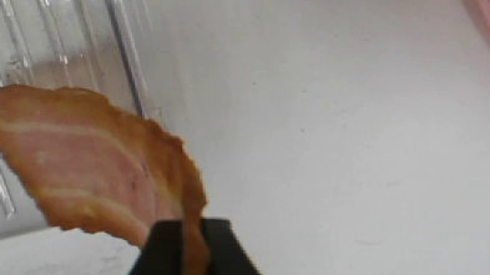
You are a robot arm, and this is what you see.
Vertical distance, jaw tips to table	90 mm
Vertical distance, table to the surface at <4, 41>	0 mm
